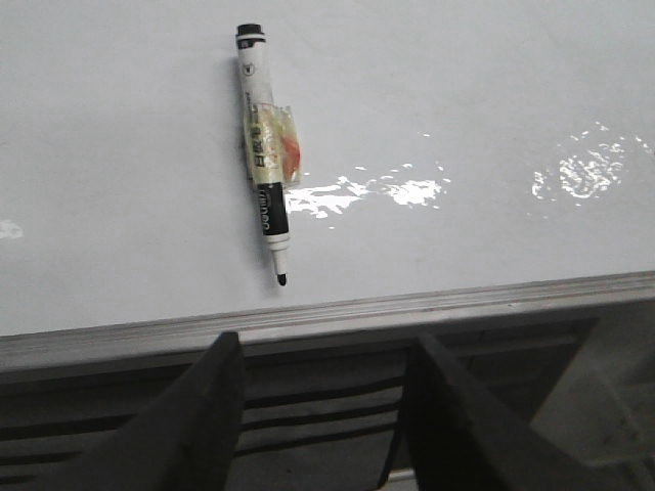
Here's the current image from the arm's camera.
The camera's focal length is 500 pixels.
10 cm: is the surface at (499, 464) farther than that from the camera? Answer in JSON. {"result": false}
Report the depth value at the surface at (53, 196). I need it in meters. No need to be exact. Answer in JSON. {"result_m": 0.27}
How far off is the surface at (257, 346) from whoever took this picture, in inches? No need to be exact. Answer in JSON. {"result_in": 12}
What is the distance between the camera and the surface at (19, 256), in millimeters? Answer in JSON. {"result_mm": 269}
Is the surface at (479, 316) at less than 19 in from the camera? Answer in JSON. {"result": true}
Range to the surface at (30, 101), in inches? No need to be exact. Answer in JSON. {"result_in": 10}
